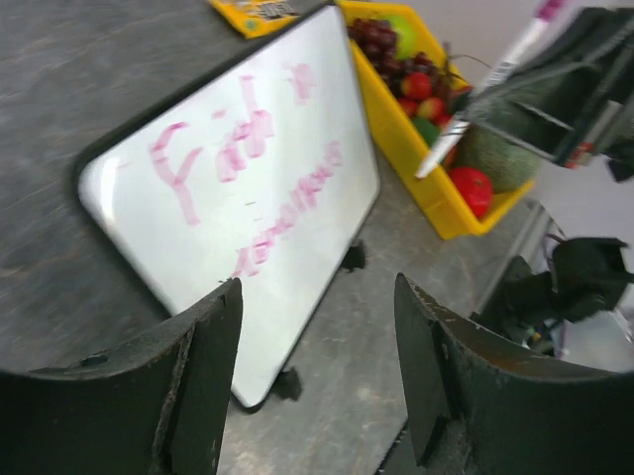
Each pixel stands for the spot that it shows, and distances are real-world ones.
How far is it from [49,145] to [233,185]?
0.577ft

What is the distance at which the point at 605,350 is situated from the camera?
2.168 ft

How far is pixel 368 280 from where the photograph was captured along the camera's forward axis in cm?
42.5

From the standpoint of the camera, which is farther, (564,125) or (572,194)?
(572,194)

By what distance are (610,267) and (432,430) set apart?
0.452m

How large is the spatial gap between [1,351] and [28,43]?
25.6 centimetres

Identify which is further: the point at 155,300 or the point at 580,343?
the point at 580,343

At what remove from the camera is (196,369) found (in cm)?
9.5

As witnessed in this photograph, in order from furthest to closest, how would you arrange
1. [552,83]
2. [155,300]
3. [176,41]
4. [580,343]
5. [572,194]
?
[572,194] → [580,343] → [176,41] → [552,83] → [155,300]

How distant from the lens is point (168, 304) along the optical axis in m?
0.200

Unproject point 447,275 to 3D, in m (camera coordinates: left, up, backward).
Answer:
(-0.162, -0.049, -0.507)

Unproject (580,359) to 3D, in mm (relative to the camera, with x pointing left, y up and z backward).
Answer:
(-402, -190, -601)

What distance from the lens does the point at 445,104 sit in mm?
557

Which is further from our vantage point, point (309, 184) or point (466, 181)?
point (466, 181)

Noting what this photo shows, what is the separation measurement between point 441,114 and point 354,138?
0.221m

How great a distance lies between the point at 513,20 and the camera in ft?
2.108

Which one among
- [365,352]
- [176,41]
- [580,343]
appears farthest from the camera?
[580,343]

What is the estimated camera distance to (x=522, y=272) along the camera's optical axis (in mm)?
602

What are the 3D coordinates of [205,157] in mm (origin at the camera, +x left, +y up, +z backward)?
(65, 45, -215)

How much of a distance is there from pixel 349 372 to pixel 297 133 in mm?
221

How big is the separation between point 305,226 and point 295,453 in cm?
18.1

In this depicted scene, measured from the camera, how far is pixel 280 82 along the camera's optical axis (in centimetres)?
28.0

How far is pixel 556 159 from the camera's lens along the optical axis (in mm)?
272
